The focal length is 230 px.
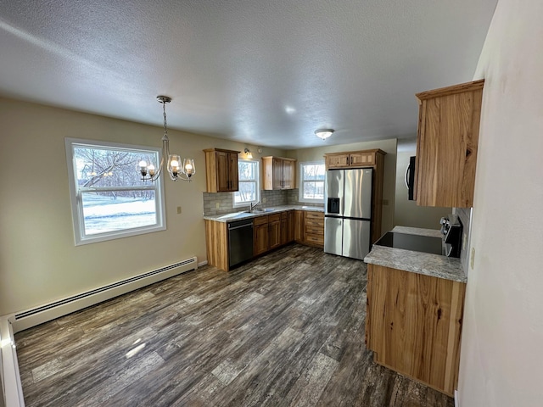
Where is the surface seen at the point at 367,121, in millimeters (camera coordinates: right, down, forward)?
(1419, -1206, 3344)

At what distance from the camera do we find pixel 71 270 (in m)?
2.77

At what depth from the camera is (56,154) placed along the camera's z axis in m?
2.61

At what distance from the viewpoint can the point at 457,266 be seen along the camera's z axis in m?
1.71

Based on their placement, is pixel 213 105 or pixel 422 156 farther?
pixel 213 105

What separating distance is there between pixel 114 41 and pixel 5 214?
2.29 m

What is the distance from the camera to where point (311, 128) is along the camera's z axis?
3.67 m

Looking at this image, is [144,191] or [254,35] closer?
[254,35]

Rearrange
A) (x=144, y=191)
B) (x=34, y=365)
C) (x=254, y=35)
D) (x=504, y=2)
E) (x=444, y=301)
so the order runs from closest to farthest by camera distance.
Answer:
1. (x=504, y=2)
2. (x=254, y=35)
3. (x=444, y=301)
4. (x=34, y=365)
5. (x=144, y=191)

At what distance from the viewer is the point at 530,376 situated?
0.55 m

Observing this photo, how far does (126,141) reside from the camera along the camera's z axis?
319 centimetres

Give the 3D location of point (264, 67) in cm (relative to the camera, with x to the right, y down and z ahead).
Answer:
(-6, -105, 175)

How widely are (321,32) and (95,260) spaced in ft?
11.5

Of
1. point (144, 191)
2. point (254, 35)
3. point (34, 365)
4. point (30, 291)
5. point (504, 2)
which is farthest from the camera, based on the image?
point (144, 191)

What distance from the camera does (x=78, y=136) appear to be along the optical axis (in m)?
2.75

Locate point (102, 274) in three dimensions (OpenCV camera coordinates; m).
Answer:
(-2.24, 0.94, 3.01)

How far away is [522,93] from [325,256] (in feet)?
13.8

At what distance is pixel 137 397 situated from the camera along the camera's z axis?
5.49 feet

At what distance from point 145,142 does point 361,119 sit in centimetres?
316

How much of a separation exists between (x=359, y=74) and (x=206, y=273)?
140 inches

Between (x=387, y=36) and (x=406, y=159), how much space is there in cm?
614

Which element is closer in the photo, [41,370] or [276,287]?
[41,370]

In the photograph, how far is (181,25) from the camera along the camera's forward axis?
1.29 m
